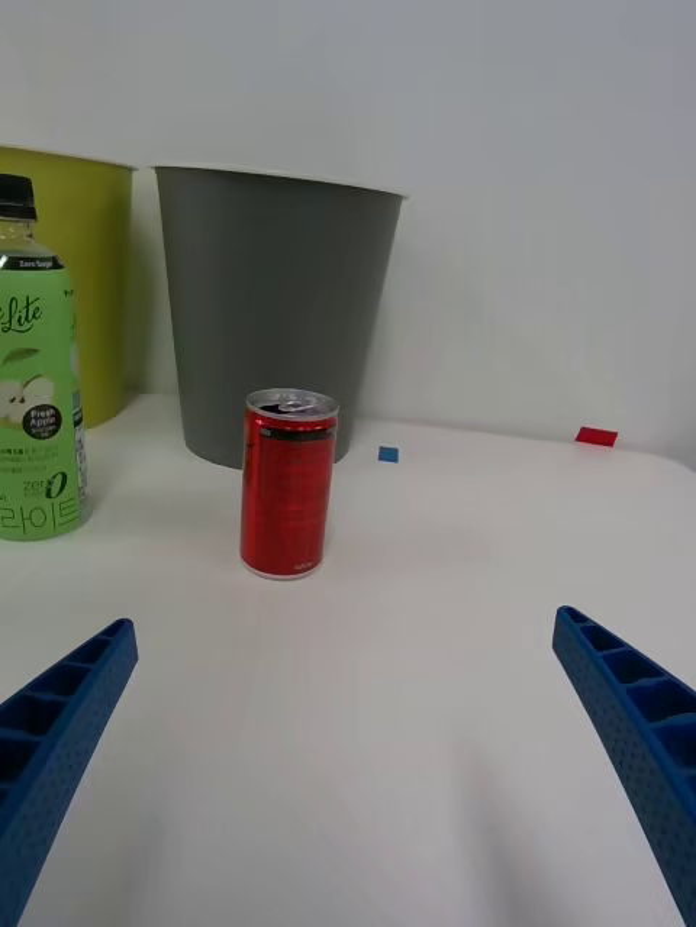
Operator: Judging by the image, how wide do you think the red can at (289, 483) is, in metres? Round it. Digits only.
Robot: 0.05
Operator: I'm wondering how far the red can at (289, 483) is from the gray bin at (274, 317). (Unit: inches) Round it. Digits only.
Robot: 6
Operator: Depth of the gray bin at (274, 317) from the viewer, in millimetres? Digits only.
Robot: 423
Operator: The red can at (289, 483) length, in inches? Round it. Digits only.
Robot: 4
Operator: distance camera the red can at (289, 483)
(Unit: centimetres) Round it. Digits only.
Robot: 31
